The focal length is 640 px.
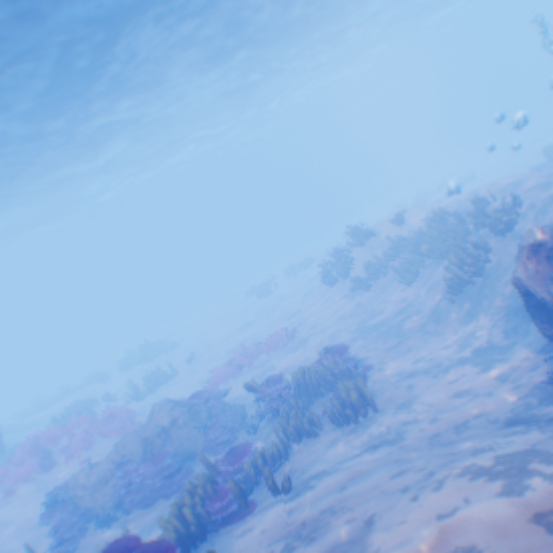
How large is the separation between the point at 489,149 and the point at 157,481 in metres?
15.1

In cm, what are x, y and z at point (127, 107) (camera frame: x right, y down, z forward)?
(-744, -833, 3339)

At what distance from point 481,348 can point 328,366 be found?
13.4 ft

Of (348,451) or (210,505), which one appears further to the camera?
(348,451)

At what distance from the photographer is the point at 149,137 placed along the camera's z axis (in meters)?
43.9

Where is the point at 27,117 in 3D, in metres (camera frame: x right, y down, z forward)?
(-9.96, -6.23, 26.65)

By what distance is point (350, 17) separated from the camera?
1595 inches

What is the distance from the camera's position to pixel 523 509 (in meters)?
5.78

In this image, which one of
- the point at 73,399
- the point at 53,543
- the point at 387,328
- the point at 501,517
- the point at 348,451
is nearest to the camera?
the point at 501,517

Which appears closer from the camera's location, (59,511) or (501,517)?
(501,517)

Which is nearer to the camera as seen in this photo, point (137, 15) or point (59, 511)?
point (59, 511)

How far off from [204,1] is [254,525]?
2013cm

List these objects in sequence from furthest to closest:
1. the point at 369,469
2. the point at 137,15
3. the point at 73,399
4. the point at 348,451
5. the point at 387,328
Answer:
1. the point at 73,399
2. the point at 137,15
3. the point at 387,328
4. the point at 348,451
5. the point at 369,469

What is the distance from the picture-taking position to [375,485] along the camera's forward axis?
8515mm

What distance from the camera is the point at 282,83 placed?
166ft

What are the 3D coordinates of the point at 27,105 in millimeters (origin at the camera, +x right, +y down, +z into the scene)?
(-9435, -6359, 25290)

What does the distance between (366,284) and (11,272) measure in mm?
65734

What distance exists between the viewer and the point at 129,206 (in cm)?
7775

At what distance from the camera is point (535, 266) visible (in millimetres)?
11054

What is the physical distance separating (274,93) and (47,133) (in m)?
26.5

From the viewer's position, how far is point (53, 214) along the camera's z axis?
176 feet

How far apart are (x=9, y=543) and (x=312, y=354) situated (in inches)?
431

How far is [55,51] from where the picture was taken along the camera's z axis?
71.3 feet
